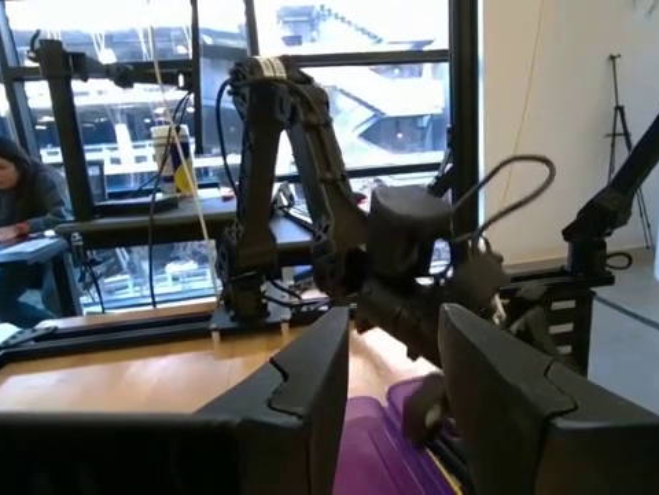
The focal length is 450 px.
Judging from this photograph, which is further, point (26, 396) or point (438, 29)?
point (438, 29)

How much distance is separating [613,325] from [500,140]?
125.9 centimetres

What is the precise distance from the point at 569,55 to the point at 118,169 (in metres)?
2.989

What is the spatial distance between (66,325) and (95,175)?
0.467 m

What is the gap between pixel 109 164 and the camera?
310.6 cm

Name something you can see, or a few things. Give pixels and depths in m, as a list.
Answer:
- person (2,186): 2.211 m

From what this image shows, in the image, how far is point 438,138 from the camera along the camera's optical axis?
11.253 feet

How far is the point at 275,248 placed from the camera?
68.2 cm

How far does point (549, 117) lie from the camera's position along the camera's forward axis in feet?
8.656

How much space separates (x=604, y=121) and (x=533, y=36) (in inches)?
29.09

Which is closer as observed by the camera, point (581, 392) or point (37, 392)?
point (581, 392)

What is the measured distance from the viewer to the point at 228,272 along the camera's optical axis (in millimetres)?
694

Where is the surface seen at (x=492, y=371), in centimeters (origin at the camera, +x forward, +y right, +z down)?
(7.6, 2.8, 2.2)

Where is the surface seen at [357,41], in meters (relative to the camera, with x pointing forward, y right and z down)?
(3.172, 0.204, -1.466)

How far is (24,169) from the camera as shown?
88.57 inches

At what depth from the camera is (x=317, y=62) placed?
3183mm

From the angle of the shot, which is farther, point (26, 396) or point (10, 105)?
point (10, 105)

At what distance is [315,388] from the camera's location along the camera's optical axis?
0.067 metres
